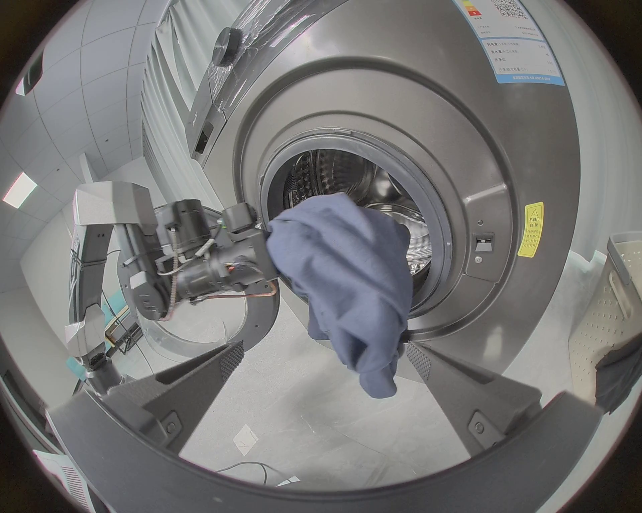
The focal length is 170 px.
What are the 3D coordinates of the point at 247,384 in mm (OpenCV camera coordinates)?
(-319, 552, 601)

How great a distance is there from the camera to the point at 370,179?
0.440 meters

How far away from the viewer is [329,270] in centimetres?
13.5

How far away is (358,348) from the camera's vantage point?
13.8 cm

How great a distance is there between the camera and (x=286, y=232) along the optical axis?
15.4 centimetres

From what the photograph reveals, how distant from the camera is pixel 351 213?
164mm

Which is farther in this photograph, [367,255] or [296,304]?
[296,304]

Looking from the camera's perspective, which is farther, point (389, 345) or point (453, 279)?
point (453, 279)

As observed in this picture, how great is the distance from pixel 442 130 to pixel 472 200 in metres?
0.067

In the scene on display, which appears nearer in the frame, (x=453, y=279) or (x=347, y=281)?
(x=347, y=281)

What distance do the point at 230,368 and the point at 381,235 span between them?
0.520 ft

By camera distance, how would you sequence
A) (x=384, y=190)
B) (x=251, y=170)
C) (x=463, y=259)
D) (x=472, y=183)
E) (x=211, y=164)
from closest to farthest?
(x=472, y=183)
(x=463, y=259)
(x=251, y=170)
(x=211, y=164)
(x=384, y=190)

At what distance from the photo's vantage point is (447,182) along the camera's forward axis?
0.129 m

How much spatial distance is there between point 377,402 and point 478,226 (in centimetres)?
52.6

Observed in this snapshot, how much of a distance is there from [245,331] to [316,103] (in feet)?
1.645

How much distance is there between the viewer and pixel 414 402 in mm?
351

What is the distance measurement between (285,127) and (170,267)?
227 mm

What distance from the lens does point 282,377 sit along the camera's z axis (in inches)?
23.02

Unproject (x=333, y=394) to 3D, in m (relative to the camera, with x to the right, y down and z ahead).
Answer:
(0.040, 0.448, 0.467)

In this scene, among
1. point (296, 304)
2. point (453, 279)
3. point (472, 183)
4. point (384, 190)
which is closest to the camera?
point (472, 183)

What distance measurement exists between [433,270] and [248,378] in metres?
0.818

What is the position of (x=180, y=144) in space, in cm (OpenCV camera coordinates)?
(-121.5, -96.0, 106.4)

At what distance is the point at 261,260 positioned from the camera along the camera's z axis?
0.162 m
